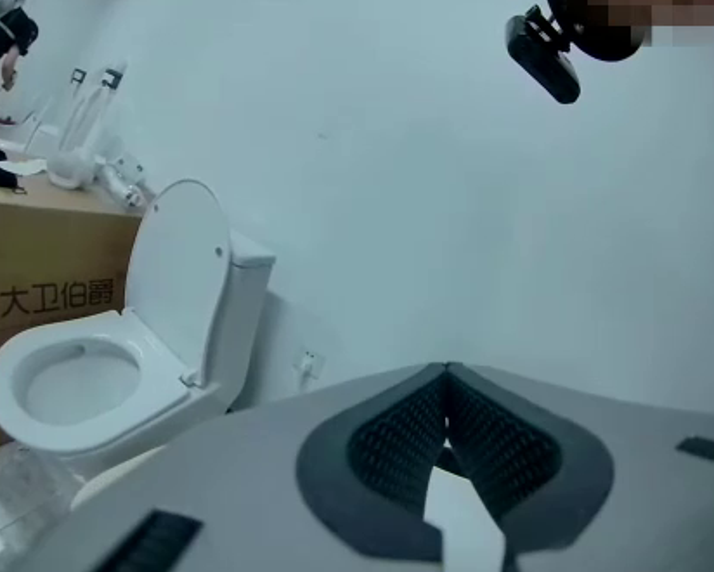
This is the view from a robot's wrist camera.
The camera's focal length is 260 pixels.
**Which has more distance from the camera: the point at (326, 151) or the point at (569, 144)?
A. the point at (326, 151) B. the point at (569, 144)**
A.

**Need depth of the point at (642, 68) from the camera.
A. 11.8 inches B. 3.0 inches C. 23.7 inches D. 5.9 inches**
A.

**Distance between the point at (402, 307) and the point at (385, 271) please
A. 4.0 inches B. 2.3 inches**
A.

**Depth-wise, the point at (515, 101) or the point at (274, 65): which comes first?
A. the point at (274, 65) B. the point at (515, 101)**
B.

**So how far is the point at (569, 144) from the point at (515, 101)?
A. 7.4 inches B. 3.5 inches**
A.

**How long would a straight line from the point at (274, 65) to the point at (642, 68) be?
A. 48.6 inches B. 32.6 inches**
A.

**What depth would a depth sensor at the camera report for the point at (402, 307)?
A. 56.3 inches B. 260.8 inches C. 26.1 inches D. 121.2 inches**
C.

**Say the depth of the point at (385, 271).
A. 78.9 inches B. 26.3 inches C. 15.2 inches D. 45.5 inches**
B.

